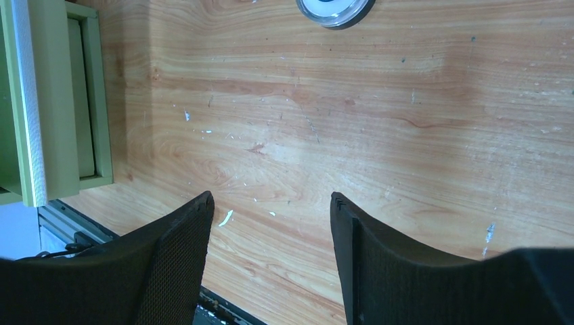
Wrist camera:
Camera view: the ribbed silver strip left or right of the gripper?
Left

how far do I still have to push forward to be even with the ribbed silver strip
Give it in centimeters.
Approx. 22.3 cm

